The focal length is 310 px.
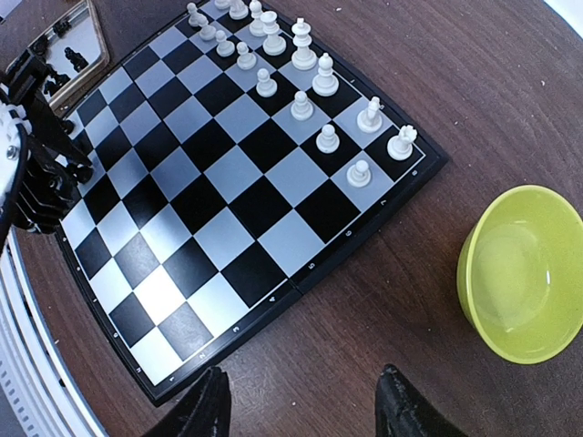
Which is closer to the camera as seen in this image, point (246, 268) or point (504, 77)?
point (246, 268)

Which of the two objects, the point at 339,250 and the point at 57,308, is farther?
the point at 57,308

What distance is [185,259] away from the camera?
20.2 centimetres

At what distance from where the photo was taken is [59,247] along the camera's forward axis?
212 mm

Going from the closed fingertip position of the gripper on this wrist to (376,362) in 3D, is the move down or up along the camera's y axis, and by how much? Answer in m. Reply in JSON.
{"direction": "down", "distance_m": 0.047}

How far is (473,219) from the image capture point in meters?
0.209

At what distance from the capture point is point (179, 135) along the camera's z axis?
22.1cm

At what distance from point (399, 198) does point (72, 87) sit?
0.346 meters

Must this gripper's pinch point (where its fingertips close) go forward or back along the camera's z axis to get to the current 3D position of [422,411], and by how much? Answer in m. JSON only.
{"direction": "back", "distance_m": 0.031}

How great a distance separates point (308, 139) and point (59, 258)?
24.7cm

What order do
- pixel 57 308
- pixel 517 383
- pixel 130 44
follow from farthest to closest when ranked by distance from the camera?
pixel 130 44 → pixel 57 308 → pixel 517 383

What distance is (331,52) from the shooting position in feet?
0.753

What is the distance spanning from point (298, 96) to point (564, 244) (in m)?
0.218

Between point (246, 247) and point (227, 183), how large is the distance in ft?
0.153

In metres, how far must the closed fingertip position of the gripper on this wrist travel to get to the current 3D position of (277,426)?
0.139

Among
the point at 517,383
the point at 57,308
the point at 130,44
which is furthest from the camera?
the point at 130,44

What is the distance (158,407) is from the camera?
19.6cm

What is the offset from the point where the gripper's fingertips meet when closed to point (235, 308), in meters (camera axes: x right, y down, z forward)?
(-0.041, 0.005, 0.101)

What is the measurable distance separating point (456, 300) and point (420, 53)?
0.215m

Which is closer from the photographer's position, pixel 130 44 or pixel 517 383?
pixel 517 383

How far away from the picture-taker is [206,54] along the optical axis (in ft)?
0.776

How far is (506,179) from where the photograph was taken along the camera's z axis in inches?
8.35

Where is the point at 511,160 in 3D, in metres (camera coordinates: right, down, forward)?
(0.181, -0.047, 0.215)

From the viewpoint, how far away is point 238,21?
24.2 cm

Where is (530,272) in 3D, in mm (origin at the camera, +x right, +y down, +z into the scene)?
(177, 42, 185)

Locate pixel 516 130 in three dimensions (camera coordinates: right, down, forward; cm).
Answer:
(19.5, -7.6, 22.0)

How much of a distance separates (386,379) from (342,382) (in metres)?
0.131
